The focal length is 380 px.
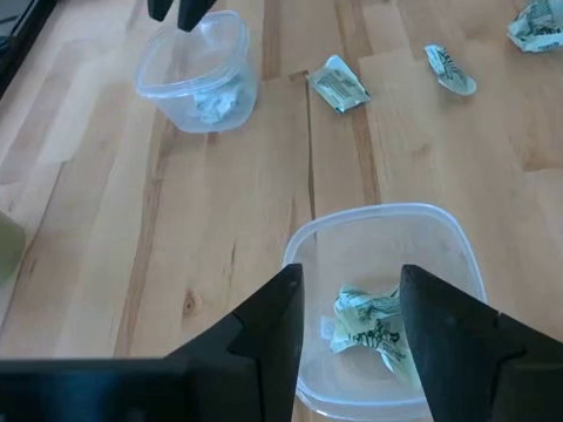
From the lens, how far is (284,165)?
281 mm

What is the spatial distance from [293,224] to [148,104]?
212 millimetres

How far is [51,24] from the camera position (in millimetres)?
537

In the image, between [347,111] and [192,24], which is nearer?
[192,24]

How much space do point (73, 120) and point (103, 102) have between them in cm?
3.4

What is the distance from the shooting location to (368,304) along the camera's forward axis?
189mm

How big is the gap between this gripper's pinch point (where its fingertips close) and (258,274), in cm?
13.8

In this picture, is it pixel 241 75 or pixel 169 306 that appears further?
pixel 241 75

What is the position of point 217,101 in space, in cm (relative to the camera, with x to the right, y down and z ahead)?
(-4.9, -8.5, 30.1)

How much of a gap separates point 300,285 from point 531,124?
0.225m

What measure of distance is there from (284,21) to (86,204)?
251 millimetres

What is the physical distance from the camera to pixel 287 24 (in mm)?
376

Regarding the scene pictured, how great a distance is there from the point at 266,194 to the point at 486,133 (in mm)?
155

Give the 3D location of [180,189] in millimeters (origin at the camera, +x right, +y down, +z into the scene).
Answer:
(-77, -17, 301)

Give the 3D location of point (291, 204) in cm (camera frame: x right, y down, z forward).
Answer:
(0.7, -0.4, 26.1)

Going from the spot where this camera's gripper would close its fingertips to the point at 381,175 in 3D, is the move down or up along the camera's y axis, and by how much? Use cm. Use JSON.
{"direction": "up", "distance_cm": 4.4}

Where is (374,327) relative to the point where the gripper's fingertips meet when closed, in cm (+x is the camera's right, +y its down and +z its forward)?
(2.6, 3.8, 7.8)

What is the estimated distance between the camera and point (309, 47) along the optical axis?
1.139 feet

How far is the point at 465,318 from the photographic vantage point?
0.069 m

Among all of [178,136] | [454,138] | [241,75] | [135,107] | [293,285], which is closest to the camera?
[293,285]

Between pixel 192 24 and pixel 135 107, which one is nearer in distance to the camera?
pixel 192 24

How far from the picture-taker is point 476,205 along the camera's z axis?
0.217 m

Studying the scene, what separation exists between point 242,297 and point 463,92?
0.206 m

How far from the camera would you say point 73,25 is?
51.7 centimetres

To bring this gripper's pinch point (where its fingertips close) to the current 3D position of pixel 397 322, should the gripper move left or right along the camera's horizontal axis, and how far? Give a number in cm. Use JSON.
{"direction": "right", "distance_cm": 3.9}

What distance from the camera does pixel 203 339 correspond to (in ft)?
0.216

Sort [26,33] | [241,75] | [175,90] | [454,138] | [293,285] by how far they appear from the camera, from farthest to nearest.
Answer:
[26,33], [241,75], [175,90], [454,138], [293,285]
